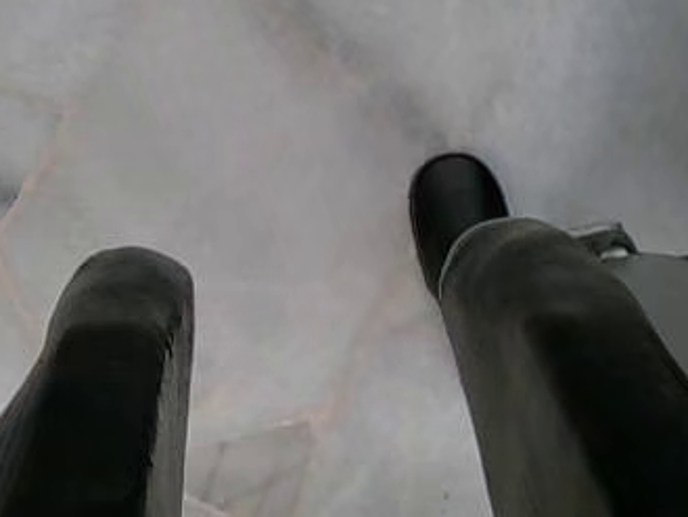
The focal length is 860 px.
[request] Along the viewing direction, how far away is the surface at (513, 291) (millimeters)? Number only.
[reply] 85
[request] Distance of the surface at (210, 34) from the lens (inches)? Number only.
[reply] 24.7
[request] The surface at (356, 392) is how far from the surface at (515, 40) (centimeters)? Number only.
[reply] 28.7
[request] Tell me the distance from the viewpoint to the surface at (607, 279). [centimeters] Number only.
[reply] 8.8
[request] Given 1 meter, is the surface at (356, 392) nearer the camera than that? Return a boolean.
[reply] true
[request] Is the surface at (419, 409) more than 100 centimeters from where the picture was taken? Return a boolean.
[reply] false
